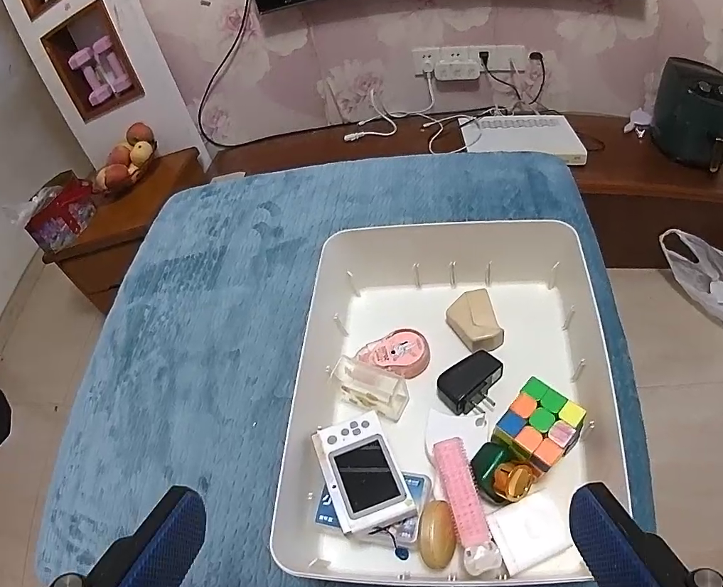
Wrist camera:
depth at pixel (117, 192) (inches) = 48.9
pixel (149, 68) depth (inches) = 44.6
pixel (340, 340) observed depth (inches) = 17.6
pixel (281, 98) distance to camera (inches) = 52.6
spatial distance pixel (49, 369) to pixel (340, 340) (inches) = 68.5
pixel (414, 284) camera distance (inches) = 18.8
